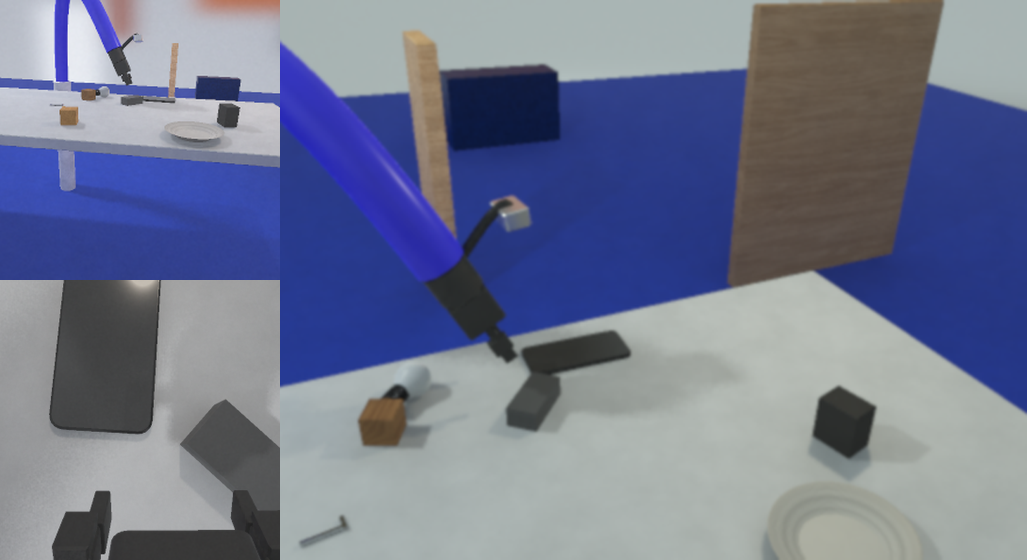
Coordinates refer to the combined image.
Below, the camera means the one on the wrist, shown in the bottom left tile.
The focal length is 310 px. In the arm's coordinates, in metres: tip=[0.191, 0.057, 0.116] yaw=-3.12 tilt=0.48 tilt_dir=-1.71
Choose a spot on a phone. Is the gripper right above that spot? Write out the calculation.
Phone: pixel (107, 336)
Where the gripper would land: (158, 487)
Error right in the image ≈ -0.038 m
Error up in the image ≈ 0.111 m
Image right, in the arm's axes = (cos(yaw), sin(yaw)) = (cos(-3.12), sin(-3.12)) = (-1.000, -0.022)
Image up, in the arm's axes = (-sin(yaw), cos(yaw)) = (0.022, -1.000)
Move = error right * image right + error up * image up = -0.038 * (-1.000, -0.022) + 0.111 * (0.022, -1.000) = (0.040, -0.110) m
New position = tip + move = (0.191, 0.057) + (0.040, -0.110) = (0.231, -0.053) m
Length of the move = sqrt(0.040^2 + (-0.110)^2) = 0.117 m
Lined up (within 0.02 m)? 0.117 >= 0.02, so no
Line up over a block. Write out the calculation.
Block: pixel (248, 460)
Where the gripper would land: (158, 487)
Error right in the image ≈ 0.056 m
Error up in the image ≈ 0.021 m
Image right, in the arm's axes = (cos(yaw), sin(yaw)) = (cos(-3.12), sin(-3.12)) = (-1.000, -0.022)
Image up, in the arm's axes = (-sin(yaw), cos(yaw)) = (0.022, -1.000)
Move = error right * image right + error up * image up = 0.056 * (-1.000, -0.022) + 0.021 * (0.022, -1.000) = (-0.056, -0.022) m
New position = tip + move = (0.191, 0.057) + (-0.056, -0.022) = (0.135, 0.035) m
Length of the move = sqrt((-0.056)^2 + (-0.022)^2) = 0.060 m
Lined up already (within 0.02 m)? 0.060 >= 0.02, so no
